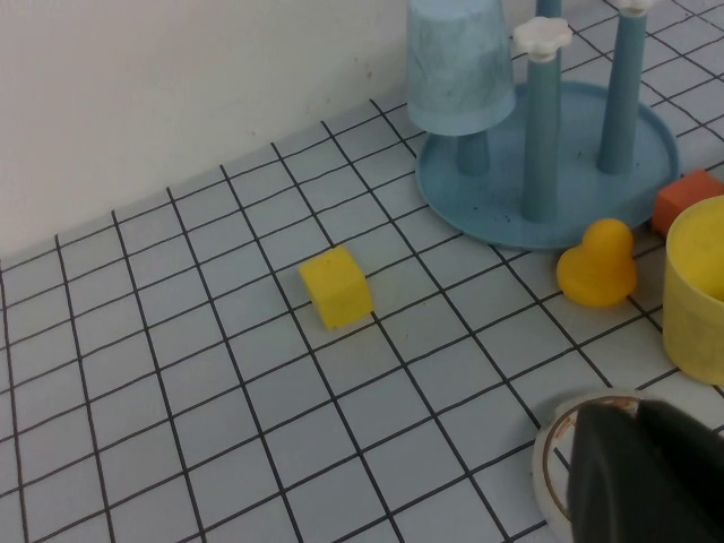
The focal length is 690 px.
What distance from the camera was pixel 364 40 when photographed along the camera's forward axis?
60.8 centimetres

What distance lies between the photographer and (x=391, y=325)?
0.465 m

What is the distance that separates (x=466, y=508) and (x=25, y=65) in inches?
16.67

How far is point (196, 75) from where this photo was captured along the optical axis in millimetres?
557

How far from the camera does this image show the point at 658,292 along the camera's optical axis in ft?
1.462

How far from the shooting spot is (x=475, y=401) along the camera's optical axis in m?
0.415

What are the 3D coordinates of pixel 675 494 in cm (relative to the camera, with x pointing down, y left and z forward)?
(2.7, -3.8, 8.5)

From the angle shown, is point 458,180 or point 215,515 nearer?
point 215,515

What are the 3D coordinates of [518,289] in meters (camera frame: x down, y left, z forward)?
(0.007, -0.105, 0.467)

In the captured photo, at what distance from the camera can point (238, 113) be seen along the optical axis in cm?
59.6

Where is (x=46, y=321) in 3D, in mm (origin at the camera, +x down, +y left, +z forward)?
(33, 239, 523)

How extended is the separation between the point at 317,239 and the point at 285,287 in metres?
0.052

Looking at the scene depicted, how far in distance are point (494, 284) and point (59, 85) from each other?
35.1 centimetres

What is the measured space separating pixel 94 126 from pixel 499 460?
0.396m

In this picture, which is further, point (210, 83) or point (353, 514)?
point (210, 83)

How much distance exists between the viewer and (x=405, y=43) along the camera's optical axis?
24.77 inches

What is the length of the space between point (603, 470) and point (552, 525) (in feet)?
0.933

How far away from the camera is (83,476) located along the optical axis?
0.427m

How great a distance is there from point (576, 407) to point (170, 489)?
24.0cm

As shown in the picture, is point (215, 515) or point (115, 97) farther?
point (115, 97)

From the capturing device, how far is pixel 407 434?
16.06 inches
